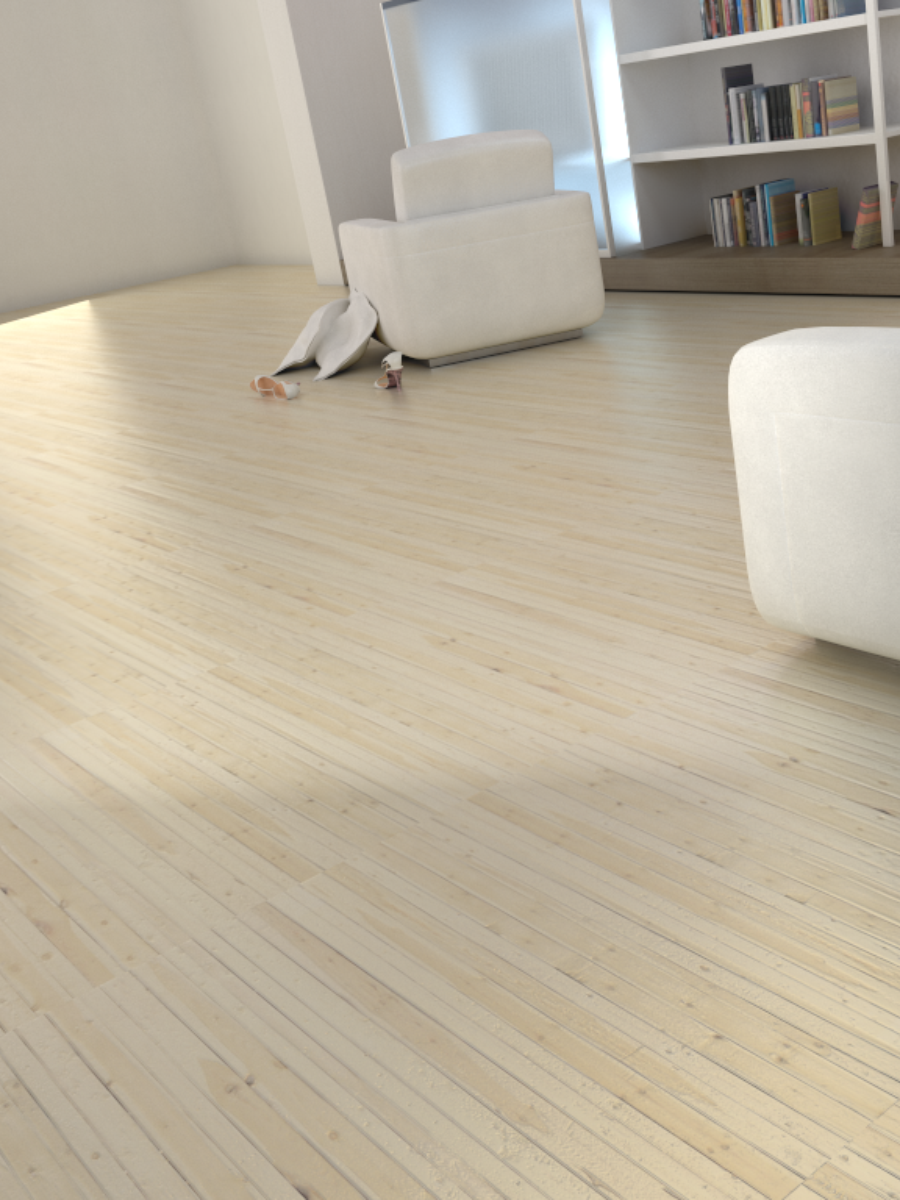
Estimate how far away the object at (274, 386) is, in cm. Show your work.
Edge pixels: (250, 384), (299, 392)
Real size ~ 19.8 cm
Apparent size = sqrt((299 - 250)**2 + (392 - 384)**2) = 50 px
Focal length ~ 1390 px
Depth = focal length * real size / apparent size = 1390 * 19.8 / 50 = 550.4 cm
